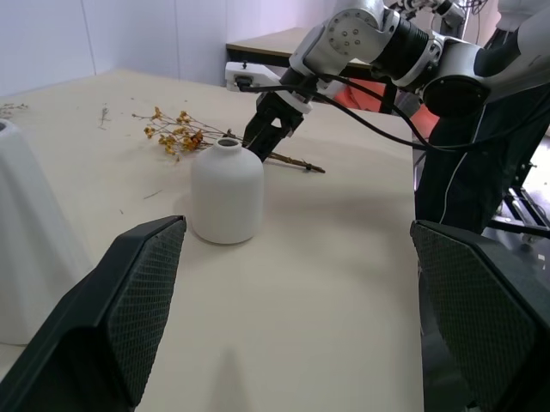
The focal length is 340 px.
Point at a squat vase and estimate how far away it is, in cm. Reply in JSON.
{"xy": [225, 191], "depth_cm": 30.7}
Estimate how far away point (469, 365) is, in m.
0.07
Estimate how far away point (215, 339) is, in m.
0.24
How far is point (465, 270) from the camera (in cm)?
7.5
